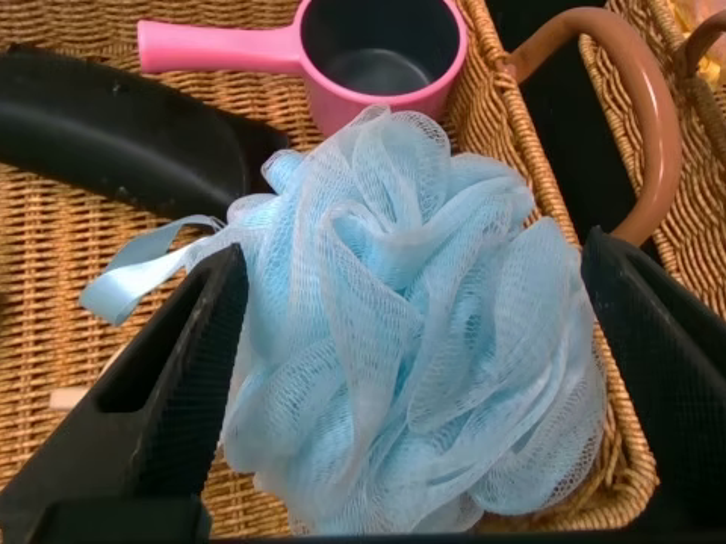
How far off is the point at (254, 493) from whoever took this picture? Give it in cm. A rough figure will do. 22cm.
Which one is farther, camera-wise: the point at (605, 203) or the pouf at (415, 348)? The point at (605, 203).
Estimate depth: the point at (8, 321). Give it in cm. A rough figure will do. 23cm.
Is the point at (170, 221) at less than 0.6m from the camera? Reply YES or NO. YES.
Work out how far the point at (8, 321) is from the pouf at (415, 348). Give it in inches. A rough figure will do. 8in.
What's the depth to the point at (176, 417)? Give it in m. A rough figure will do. 0.08m.
